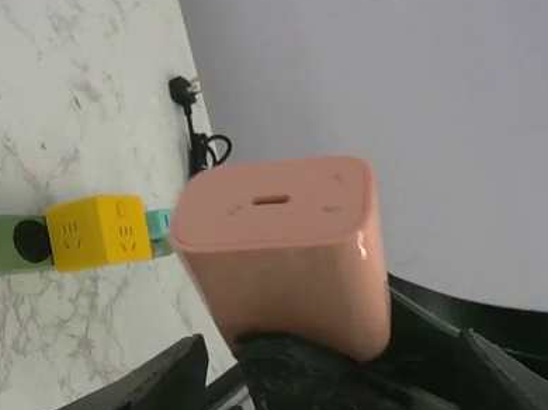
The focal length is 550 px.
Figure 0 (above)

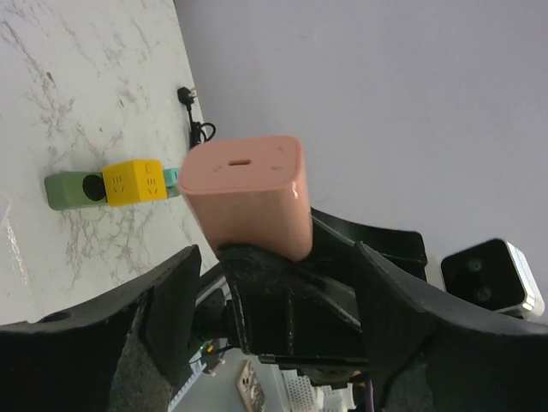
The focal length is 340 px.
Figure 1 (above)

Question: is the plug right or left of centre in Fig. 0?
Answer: left

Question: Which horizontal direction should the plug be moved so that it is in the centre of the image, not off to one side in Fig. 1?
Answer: right

